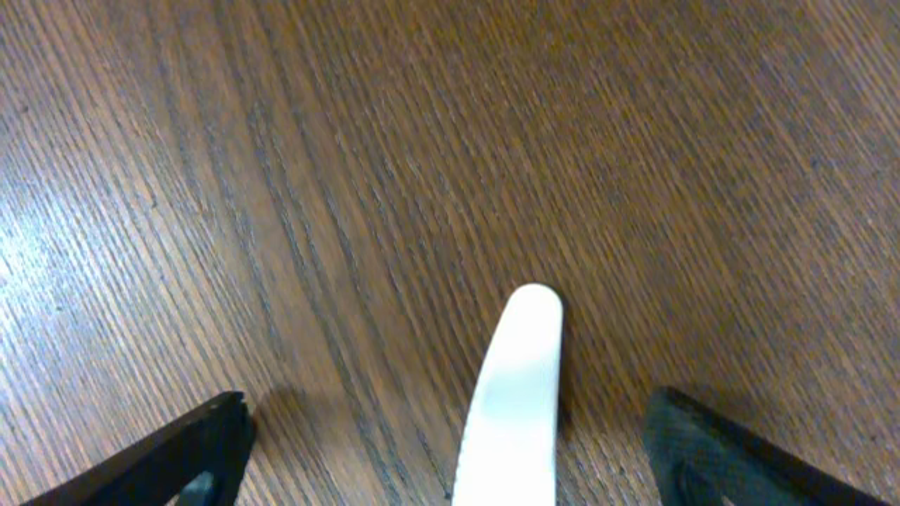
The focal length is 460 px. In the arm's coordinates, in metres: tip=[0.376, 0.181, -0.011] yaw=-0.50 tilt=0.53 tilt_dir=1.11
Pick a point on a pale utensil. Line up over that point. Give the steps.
Pale utensil: at (513, 394)
Going straight down, the gripper lands at: (448, 407)
Gap right in the image ≈ 0.014 m
Gap up in the image ≈ 0.004 m
Image right, in the arm's axes = (cos(yaw), sin(yaw)) = (cos(-0.50), sin(-0.50)) = (0.878, -0.479)
Image up, in the arm's axes = (-sin(yaw), cos(yaw)) = (0.479, 0.878)
Move = gap right × image right + gap up × image up = 0.014 × (0.878, -0.479) + 0.004 × (0.479, 0.878) = (0.014, -0.003) m
Target = tip + move = (0.376, 0.181) + (0.014, -0.003) = (0.390, 0.178) m
Length of the move = √(0.014² + (-0.003)²) = 0.014 m
Already lined up (within 0.02 m)? 0.014 < 0.02, so yes
